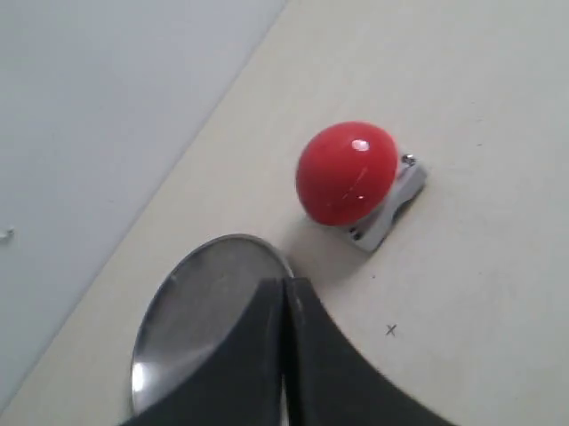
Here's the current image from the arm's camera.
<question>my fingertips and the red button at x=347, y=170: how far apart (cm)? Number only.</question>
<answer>21</answer>
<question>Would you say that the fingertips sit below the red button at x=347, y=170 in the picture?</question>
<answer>yes</answer>
